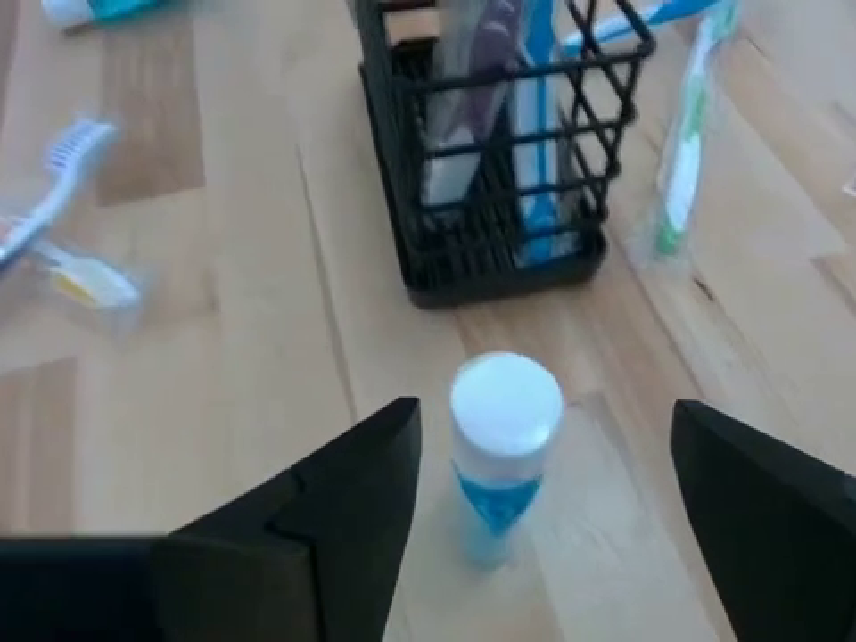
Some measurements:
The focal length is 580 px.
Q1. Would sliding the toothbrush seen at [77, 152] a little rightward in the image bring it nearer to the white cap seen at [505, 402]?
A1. Yes.

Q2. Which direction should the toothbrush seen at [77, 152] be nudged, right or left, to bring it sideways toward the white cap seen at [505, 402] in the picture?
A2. Right.

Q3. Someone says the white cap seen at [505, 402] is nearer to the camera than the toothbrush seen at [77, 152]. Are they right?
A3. Yes.

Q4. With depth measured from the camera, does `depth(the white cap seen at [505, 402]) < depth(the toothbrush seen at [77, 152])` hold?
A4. Yes.

